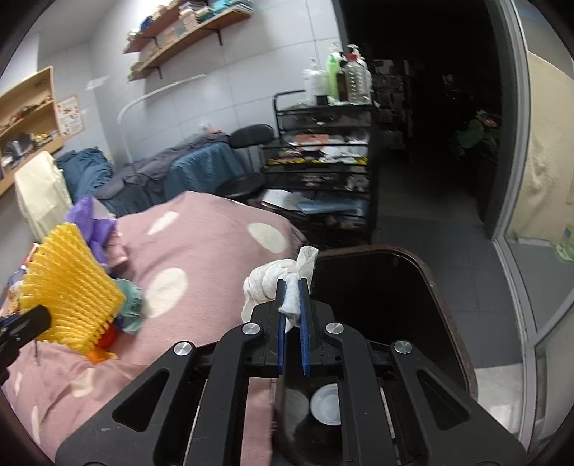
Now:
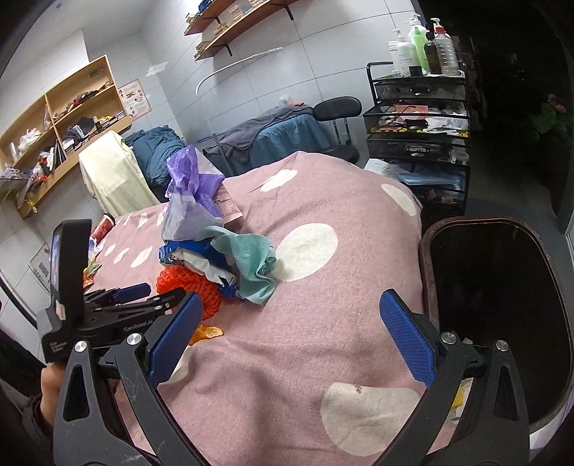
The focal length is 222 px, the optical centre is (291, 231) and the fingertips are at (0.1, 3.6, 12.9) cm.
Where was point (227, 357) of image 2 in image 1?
[109, 375]
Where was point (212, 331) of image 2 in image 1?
[110, 356]
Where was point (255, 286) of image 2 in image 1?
[131, 321]
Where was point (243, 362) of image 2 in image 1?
[117, 379]
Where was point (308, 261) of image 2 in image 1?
[163, 302]
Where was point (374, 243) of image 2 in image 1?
[216, 286]
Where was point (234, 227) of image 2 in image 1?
[122, 268]
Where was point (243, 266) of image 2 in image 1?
[119, 305]
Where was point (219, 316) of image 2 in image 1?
[116, 344]
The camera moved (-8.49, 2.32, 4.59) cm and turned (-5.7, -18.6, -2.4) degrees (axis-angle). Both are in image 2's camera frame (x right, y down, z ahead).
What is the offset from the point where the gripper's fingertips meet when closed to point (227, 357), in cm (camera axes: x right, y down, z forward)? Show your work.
Match in image 1: (109, 375)
Lens distortion: too large to triangulate
Estimated depth ≈ 14.5 cm
Right of the camera ≈ -4.9 cm
Down from the camera ≈ 9.7 cm
Offset = (right, down, depth) − fingertips = (-4.9, 9.7, 14.5) − (0.1, 3.6, 12.9) = (-5.0, 6.1, 1.6) cm
Is that point where the fingertips would close? no
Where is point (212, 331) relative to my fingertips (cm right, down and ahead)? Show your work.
Match in image 1: (110, 356)
Lens distortion: too large to triangulate
Estimated depth ≈ 22.1 cm
Right of the camera ≈ -8.9 cm
Down from the camera ≈ 11.3 cm
Offset = (right, down, depth) − fingertips = (-8.9, 11.3, 22.1) − (0.1, 3.6, 12.9) = (-9.0, 7.7, 9.2) cm
Is that point where the fingertips would close? no
